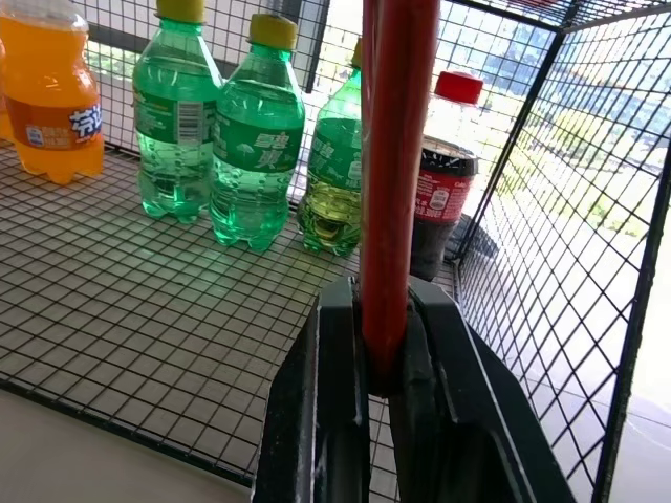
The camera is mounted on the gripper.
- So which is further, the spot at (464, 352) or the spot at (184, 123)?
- the spot at (184, 123)
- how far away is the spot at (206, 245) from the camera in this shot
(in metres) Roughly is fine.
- approx. 0.33 meters
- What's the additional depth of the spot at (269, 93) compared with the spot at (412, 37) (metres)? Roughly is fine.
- approx. 0.23 meters
